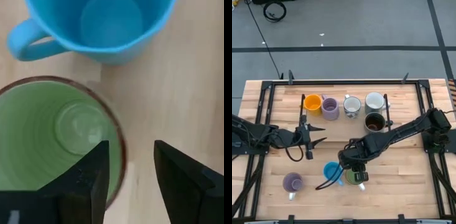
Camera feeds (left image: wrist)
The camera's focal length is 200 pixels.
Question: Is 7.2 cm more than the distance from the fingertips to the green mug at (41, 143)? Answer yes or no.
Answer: no

